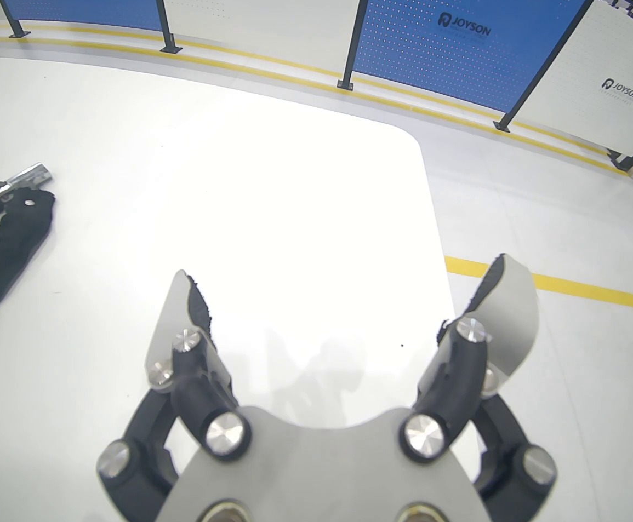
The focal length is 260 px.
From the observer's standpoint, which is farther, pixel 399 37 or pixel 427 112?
pixel 427 112

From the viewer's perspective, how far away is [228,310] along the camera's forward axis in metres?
0.212

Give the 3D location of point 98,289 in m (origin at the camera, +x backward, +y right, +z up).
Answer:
(-0.210, -0.174, -0.023)

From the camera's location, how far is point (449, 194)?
1.487 meters

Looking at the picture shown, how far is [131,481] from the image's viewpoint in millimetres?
61

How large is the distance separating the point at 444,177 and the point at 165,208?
1.686 meters

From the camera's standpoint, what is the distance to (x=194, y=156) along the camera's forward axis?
1.011 feet

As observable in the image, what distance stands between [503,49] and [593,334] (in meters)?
1.866

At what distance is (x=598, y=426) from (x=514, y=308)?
1416 millimetres

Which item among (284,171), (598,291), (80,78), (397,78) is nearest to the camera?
(284,171)

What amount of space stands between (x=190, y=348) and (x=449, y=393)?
0.248 feet

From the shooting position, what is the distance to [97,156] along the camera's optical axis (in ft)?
0.951

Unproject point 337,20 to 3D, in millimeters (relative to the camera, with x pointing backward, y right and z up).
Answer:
(-1711, 144, 1650)

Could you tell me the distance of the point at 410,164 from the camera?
1.154 feet

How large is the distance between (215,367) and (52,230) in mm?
264

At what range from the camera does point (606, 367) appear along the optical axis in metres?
0.994

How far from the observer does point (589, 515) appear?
70.6 centimetres

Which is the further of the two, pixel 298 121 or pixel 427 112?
pixel 427 112

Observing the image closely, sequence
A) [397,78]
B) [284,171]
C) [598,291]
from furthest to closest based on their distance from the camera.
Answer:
[397,78] > [598,291] > [284,171]

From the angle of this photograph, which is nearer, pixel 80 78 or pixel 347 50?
pixel 80 78

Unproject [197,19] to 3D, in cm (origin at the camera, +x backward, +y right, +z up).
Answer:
(-183.9, -87.9, 177.7)

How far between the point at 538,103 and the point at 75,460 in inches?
112.21

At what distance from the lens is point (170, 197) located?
26.9 cm
